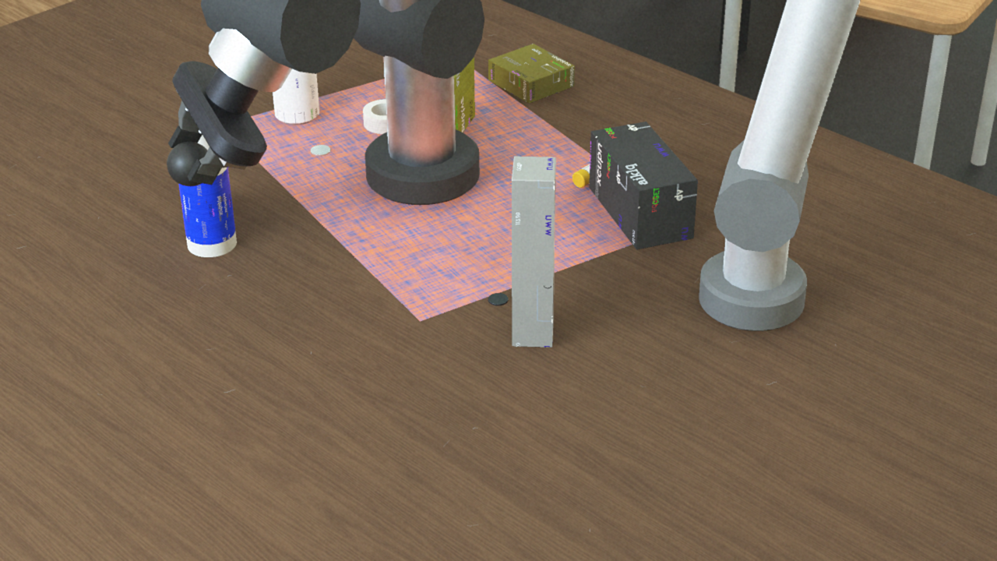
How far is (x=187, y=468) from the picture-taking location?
4.526ft

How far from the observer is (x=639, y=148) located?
1692 millimetres

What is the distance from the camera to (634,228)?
165.5 centimetres

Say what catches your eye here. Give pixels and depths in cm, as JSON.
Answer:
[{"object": "coin", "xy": [498, 299], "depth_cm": 158.5}, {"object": "box", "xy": [531, 73], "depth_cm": 193.5}]

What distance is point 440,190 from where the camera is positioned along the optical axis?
1.729 m

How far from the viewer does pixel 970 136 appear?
3226mm

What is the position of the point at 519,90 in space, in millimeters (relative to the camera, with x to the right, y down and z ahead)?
(25, -231, 1939)

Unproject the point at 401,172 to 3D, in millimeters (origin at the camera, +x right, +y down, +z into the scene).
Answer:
(-105, -117, 1729)

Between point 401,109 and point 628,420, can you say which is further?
point 401,109

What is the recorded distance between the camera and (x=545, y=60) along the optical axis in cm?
196.5

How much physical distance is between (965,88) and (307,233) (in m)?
2.119

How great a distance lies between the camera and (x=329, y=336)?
1539 millimetres

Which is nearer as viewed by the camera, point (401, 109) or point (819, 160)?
point (401, 109)

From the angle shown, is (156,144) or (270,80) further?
(156,144)

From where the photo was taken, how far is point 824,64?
4.576 feet

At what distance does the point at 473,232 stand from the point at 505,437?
1.118 feet

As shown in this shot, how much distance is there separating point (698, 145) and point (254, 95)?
1.955 feet

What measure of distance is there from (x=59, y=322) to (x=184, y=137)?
0.745 feet
